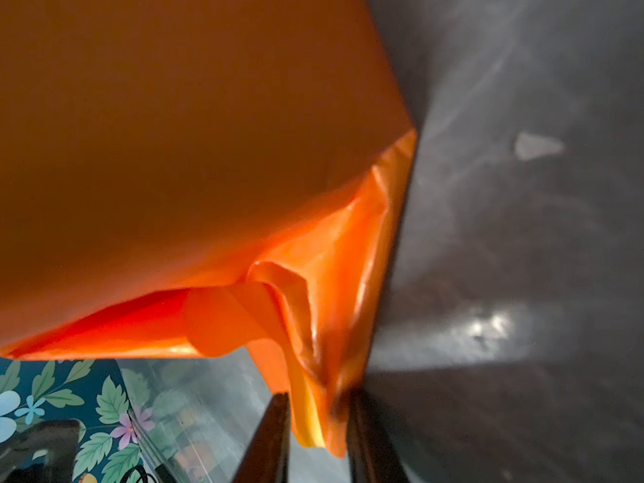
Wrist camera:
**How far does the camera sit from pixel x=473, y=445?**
about 0.075 m

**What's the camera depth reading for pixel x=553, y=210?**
about 0.050 m

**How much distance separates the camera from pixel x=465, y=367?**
about 0.070 m

